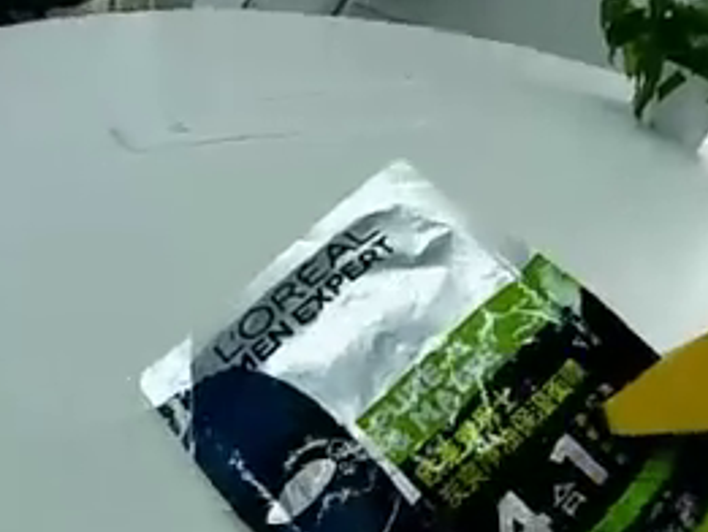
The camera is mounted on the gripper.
[request] Of the surface at (99, 4) and the surface at (25, 172), which has the smaller depth?
A. the surface at (25, 172) B. the surface at (99, 4)
[reply] A.
[request] how far is the surface at (283, 291) from the surface at (535, 381) in real life
A. 3 inches B. 1 inch C. 2 inches
[reply] A.
[request] How far from the camera would you say the surface at (283, 291) is?
A. 3 inches B. 7 inches C. 2 inches
[reply] B.
[request] Looking at this photo, what's the depth of the surface at (451, 397)?
A. 10 inches B. 6 inches C. 4 inches
[reply] B.
